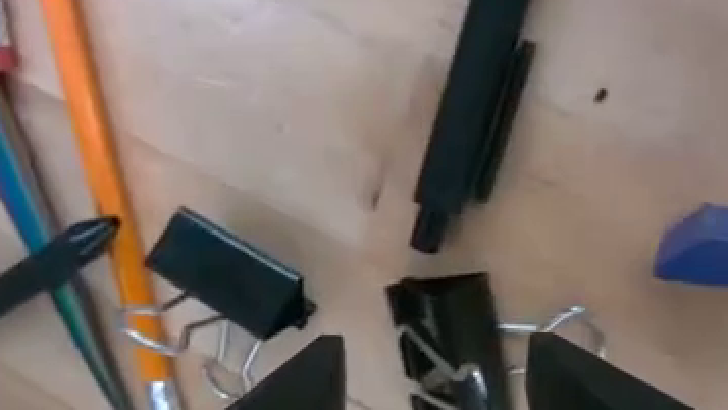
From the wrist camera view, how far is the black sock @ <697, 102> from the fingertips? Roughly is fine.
not in view

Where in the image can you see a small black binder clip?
<447, 362>

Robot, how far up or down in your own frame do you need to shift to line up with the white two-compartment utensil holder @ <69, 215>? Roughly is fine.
no white two-compartment utensil holder in view

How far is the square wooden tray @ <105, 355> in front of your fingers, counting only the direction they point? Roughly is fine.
not in frame

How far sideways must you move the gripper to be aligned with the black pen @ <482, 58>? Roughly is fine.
5 millimetres to the right

